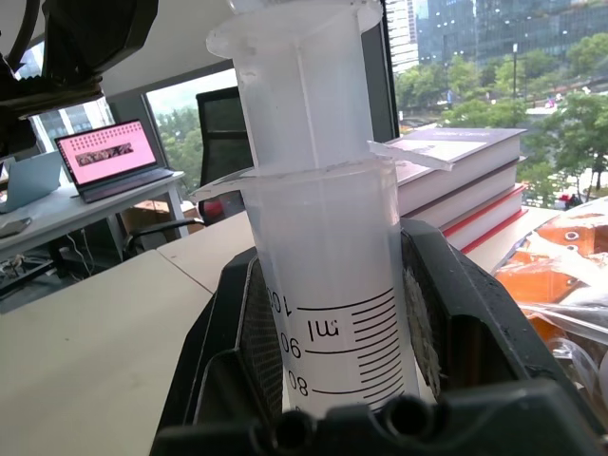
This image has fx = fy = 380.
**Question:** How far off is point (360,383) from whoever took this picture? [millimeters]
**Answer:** About 87 mm.

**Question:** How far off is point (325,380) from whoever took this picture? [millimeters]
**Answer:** About 85 mm.

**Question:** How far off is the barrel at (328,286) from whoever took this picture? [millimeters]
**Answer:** About 79 mm.

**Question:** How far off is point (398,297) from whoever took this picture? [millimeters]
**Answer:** About 85 mm.

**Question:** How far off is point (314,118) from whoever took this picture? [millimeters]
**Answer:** About 76 mm.

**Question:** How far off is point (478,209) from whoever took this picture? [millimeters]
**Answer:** About 426 mm.

